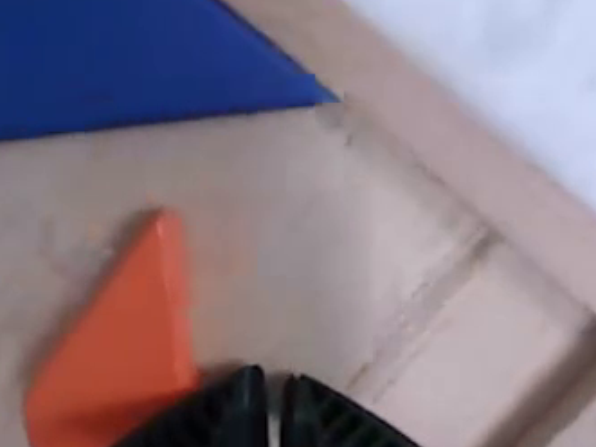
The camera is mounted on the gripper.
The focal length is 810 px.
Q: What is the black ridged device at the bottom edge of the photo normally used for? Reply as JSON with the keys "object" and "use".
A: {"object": "gripper", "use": "grasping and moving objects"}
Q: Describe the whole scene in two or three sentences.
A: A blurry close-up shows a pale wooden tray-like surface with a raised rim, and a bright white area beyond it at the upper right. A dark blue pointed piece lies at the upper left and an orange pointed piece at the lower left. Black ridged gripper fingers reach in from the bottom edge.
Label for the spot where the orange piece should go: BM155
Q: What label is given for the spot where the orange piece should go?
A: BM155
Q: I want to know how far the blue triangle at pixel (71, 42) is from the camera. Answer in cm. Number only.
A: 11.2
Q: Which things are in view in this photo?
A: A blue piece, an orange piece, a pale wooden tray-like surface with a rim, a white area and black gripper fingers are in view.
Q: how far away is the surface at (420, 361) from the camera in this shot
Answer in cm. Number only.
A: 12.2
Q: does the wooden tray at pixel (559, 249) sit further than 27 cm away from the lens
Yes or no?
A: No
